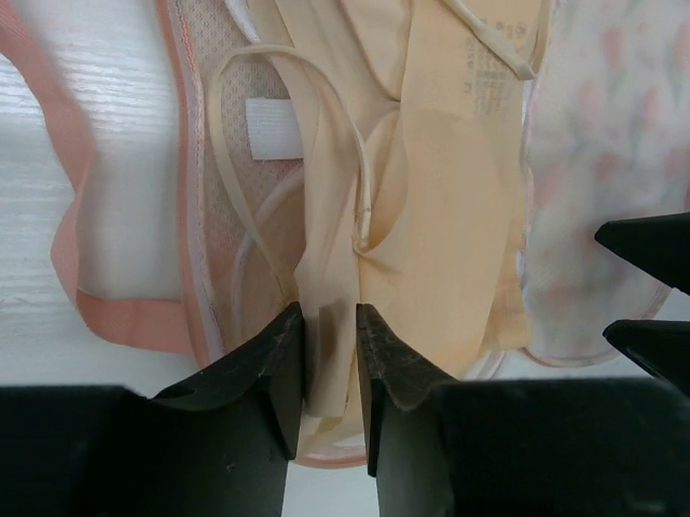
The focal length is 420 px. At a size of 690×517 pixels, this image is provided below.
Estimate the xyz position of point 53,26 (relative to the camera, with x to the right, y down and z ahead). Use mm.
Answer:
(-97, -78, 137)

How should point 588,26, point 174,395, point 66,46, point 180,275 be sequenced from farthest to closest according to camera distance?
point 588,26, point 180,275, point 66,46, point 174,395

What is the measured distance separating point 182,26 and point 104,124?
45mm

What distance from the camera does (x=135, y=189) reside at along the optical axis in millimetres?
159

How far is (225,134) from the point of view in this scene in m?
0.16

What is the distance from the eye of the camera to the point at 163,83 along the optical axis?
154 mm

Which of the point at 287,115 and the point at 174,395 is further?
the point at 287,115

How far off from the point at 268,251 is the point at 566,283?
0.678 feet

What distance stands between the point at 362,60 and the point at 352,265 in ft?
0.26

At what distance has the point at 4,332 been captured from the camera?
0.15m

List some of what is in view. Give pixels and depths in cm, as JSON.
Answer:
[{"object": "bra", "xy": [431, 194], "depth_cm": 17.3}]

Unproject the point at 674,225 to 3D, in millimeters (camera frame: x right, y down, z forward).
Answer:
(191, -23, 244)

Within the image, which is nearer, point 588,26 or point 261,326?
point 261,326

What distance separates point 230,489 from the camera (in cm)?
6.5

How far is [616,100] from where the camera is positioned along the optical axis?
0.838 ft

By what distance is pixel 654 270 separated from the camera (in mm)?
261

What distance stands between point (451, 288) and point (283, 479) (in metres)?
0.11

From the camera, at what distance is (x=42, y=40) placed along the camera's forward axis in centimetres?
13.7
